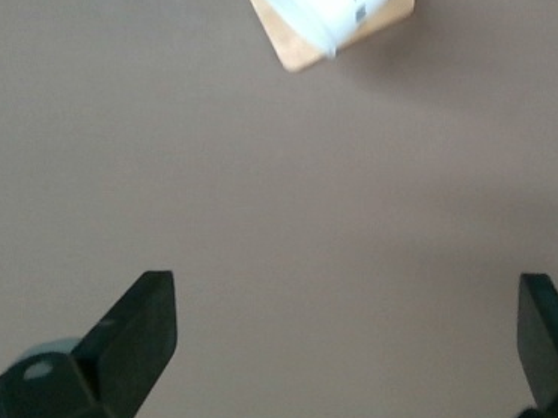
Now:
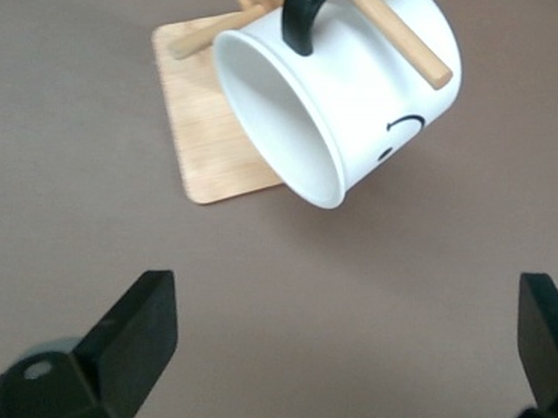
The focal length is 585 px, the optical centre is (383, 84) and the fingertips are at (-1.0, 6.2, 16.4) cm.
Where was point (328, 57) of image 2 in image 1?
out of view
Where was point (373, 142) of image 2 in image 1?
[347, 8]
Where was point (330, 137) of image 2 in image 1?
[311, 13]
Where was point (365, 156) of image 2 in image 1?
[344, 20]
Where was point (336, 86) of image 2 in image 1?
out of view
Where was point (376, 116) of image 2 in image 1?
out of view
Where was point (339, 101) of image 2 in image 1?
out of view
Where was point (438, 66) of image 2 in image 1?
out of view
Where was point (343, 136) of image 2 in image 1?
[321, 9]
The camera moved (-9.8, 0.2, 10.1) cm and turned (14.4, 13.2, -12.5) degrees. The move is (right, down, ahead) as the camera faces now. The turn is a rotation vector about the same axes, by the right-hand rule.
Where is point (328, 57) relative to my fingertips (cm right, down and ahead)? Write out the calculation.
Match in image 1: out of view, so can't triangulate
Depth ~ 24.0 cm
Right of the camera = (x - centre x) * depth / focal length = (328 - 383) * 24.0 / 585 = -2.3 cm
Down from the camera = (y - centre y) * depth / focal length = (57 - 84) * 24.0 / 585 = -1.1 cm
Offset = (right, down, depth) - fingertips = (-2.3, -1.1, 24.0) - (-1.0, 6.2, 16.4) = (-1.3, -7.3, 7.6) cm
If I closed now, would that point be between the fingertips? no
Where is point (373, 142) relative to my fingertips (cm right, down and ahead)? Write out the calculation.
Match in image 1: (347, 8)
Lens distortion: small
Corrected for the turn = (347, 8) rotated by (-14.4, -13.2, 12.5) degrees = (210, 134)
Shift in x = 210 - 373 = -163 px
Pixels from centre = 210 - 383 = -173 px
Depth = (focal length * move right - pixels from centre * move ahead) / shift = (585 * (-9.8) - (-173) * 10.1) / (-163) = (-5733 - (-1747.3)) / (-163) = -3985.7 / (-163) = 24.5 cm
Right of the camera = (x - centre x) * depth / focal length = (373 - 383) * 24.5 / 585 = -0.4 cm
Down from the camera = (y - centre y) * depth / focal length = (142 - 84) * 24.5 / 585 = 2.4 cm
Offset = (right, down, depth) - fingertips = (-0.4, 2.4, 24.5) - (-1.0, 6.2, 16.4) = (0.6, -3.8, 8.1) cm
If I closed now, would that point be between the fingertips? no
